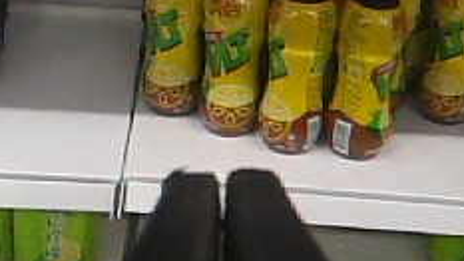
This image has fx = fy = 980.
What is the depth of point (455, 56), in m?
1.05
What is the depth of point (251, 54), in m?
1.00
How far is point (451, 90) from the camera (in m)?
1.06
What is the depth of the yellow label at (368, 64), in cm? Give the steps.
Physical span ≈ 5.6 cm
Endpoints: (340, 61), (397, 69)
Span in the image = √((397 - 340)² + (69 - 61)²) = 58 px
Depth = focal length × physical span / span in the image = 980 × 5.6 / 58 = 94.6 cm
